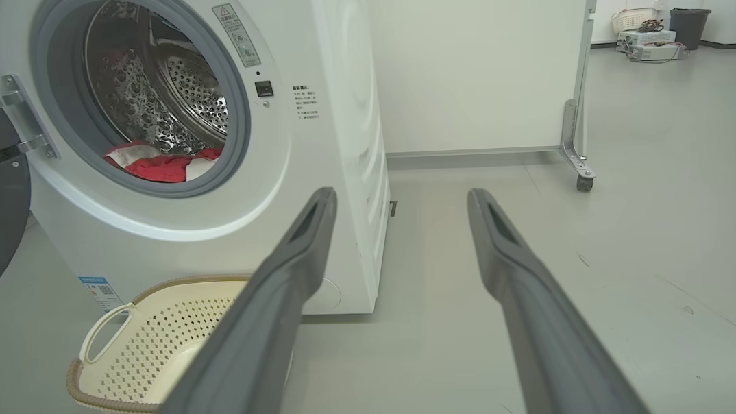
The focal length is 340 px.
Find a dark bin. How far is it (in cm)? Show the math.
Pixel: (691, 27)
Edges: (669, 28), (703, 29)
Size in pixels = sqrt((703 - 669)**2 + (29 - 28)**2) = 34 px
True size ~ 24.8 cm
Distance from the camera = focal length * true size / size in pixels = 340 * 24.8 / 34 = 248.0 cm
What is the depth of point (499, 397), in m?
0.516
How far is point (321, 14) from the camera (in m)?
0.420
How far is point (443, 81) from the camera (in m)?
1.030
